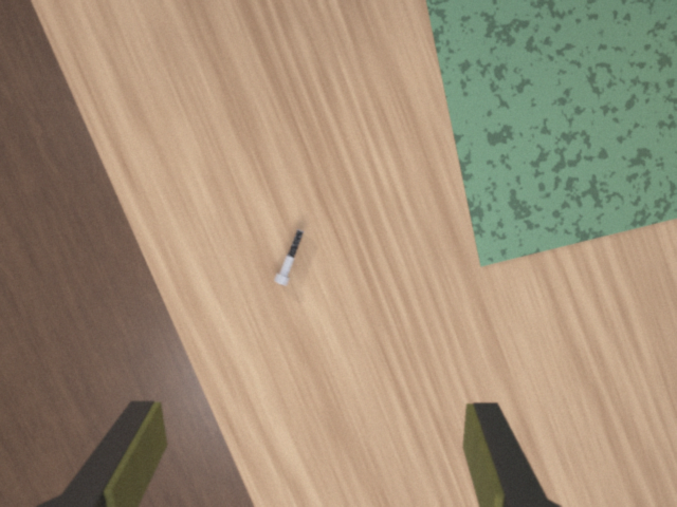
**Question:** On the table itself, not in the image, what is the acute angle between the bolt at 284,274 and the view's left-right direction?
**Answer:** approx. 69 degrees

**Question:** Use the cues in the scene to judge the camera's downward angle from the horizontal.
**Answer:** approx. 82 degrees

